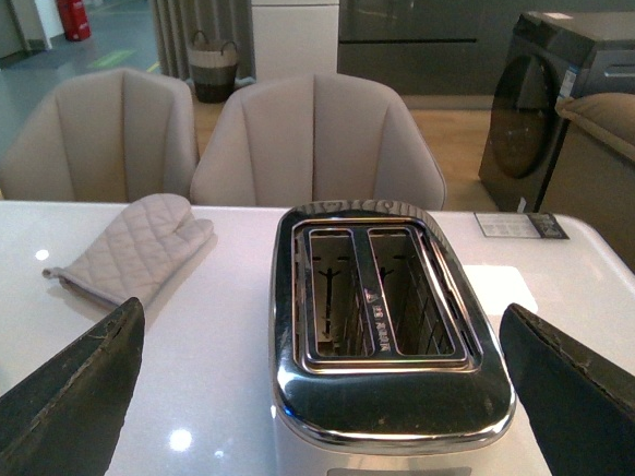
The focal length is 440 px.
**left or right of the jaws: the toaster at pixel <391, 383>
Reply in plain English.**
Confirmed: right.

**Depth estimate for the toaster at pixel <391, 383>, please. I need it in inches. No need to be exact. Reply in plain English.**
10 in, roughly.

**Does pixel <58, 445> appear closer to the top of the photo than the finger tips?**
No.

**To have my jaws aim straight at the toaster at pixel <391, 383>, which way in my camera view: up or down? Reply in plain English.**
Shift down, then it points at the toaster at pixel <391, 383>.

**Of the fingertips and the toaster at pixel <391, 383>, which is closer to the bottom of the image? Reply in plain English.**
The toaster at pixel <391, 383> is nearer the bottom of the image than the fingertips.

